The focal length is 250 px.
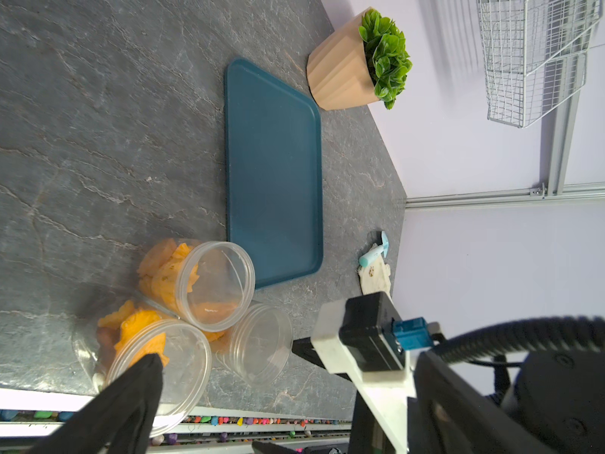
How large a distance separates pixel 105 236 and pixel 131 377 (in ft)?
0.655

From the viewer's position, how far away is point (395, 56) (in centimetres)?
38.5

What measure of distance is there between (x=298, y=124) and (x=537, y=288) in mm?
760

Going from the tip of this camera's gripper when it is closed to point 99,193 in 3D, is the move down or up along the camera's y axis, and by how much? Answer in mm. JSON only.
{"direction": "up", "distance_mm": 78}

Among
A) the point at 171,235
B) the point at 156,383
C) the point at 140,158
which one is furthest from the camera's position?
the point at 171,235

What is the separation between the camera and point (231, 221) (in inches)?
13.14

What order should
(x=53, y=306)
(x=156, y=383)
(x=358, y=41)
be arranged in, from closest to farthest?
1. (x=156, y=383)
2. (x=53, y=306)
3. (x=358, y=41)

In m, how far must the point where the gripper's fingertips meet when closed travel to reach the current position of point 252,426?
0.381

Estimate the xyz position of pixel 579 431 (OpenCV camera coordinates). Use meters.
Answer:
(0.101, 0.070, 0.103)

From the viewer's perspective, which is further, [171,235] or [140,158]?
[171,235]

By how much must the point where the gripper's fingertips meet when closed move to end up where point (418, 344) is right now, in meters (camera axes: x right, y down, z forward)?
(0.067, 0.008, 0.043)

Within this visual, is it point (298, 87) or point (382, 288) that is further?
point (382, 288)

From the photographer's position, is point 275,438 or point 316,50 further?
point 316,50

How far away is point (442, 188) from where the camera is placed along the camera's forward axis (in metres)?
0.912

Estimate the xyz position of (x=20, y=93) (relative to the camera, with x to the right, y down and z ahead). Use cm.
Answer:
(-21.9, -9.7, 17.8)

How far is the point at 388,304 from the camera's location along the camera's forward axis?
0.481ft

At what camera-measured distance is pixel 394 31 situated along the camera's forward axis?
1.261 ft

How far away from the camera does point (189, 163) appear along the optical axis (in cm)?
29.0

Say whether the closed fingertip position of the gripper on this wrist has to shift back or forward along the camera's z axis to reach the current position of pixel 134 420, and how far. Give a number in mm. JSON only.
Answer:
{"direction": "back", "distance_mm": 17}

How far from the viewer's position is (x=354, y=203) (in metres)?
0.628

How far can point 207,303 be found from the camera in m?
0.181

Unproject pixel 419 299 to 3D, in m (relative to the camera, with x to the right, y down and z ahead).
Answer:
(0.369, 0.218, 0.856)

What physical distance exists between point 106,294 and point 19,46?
19.9 centimetres

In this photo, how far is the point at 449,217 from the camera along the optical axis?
3.039 feet

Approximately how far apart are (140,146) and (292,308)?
0.321 metres

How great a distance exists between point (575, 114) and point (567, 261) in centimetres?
35.6

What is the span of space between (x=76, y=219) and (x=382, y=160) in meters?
0.740
